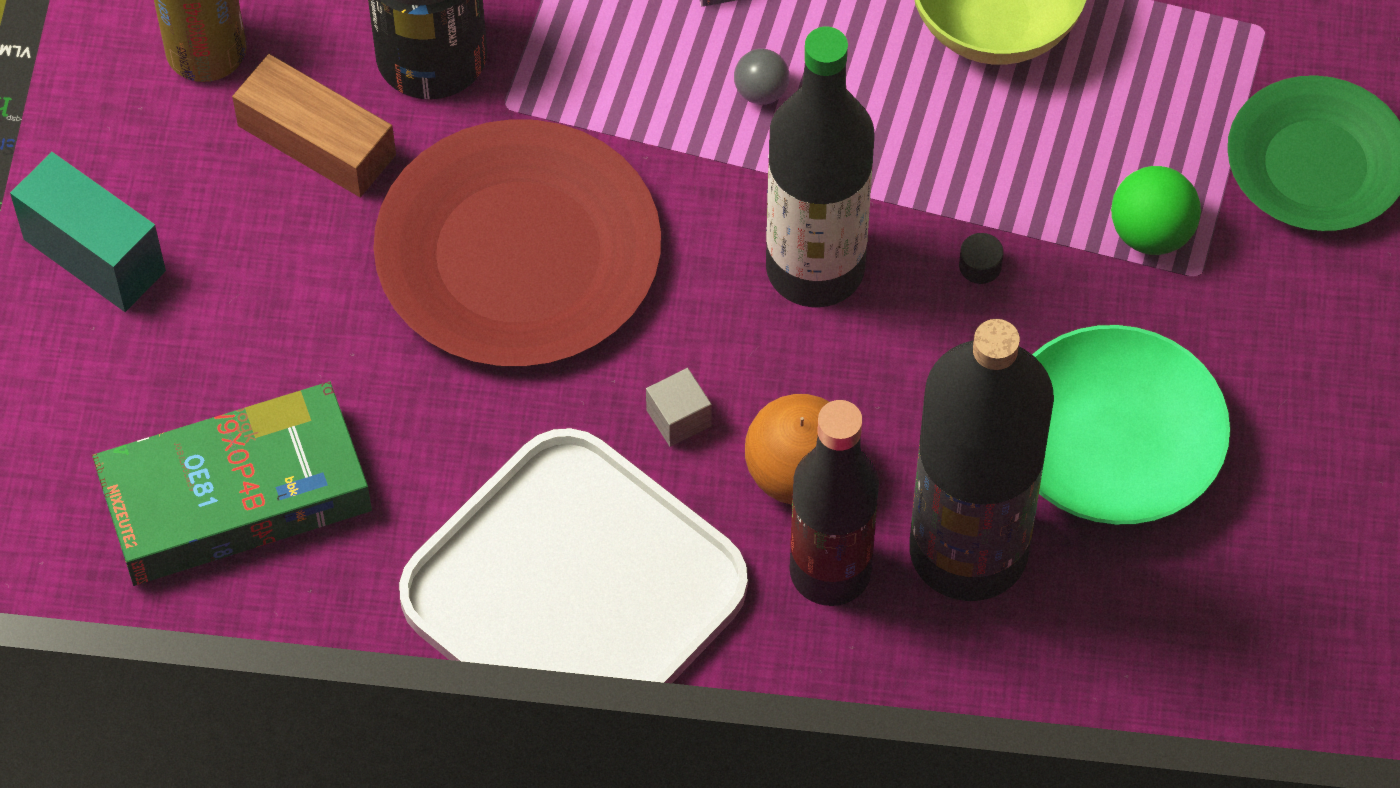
Query: So how far away from us is the plate at [1317, 153] in this picture? Round it. Tell me briefly.
Result: 3.0 metres.
Query: closer to camera: point [1, 174] or the cylinder at [981, 258]? Tell me briefly.
Result: The cylinder at [981, 258], it seems.
Query: Need the closer of the block at [88, 231] and point [1110, 761] to the camera. Answer in a sentence.
Result: Point [1110, 761] is closest.
